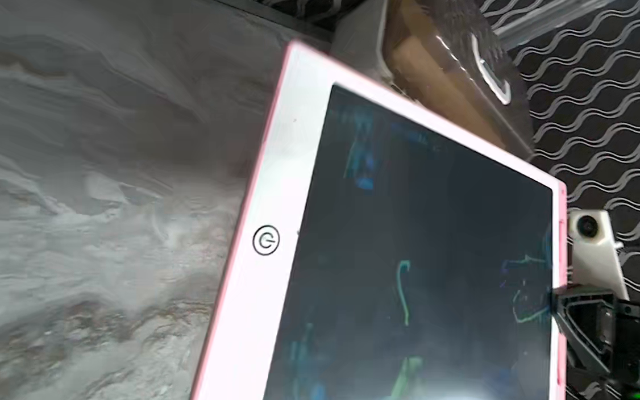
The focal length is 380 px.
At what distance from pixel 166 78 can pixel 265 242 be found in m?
0.268

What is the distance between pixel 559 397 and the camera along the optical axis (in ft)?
1.019

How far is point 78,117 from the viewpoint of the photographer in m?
0.348

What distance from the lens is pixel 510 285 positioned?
0.934 ft

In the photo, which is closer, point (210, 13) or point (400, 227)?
point (400, 227)

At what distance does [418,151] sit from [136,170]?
0.256m

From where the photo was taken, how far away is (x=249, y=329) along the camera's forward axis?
0.183m

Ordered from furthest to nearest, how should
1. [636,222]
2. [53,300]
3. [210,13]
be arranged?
1. [636,222]
2. [210,13]
3. [53,300]

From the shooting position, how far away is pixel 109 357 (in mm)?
357

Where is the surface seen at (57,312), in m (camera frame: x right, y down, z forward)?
(-0.182, 0.071, 0.336)

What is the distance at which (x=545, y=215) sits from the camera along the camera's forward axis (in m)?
0.319

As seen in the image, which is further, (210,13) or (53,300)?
(210,13)

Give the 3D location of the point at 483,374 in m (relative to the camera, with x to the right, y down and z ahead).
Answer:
(0.113, 0.112, 0.262)

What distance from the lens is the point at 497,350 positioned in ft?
0.889

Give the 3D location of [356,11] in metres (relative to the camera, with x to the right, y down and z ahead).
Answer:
(0.056, -0.270, 0.553)

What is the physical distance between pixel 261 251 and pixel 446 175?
136mm

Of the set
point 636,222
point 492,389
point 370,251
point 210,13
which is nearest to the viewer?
point 370,251

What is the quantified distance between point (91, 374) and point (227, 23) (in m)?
0.320

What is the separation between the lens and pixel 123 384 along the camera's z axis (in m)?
0.362

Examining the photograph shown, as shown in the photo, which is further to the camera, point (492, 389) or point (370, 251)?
point (492, 389)

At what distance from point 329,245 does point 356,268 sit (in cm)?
2.0

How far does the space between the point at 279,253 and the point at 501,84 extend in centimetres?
54.6

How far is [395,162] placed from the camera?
229 millimetres
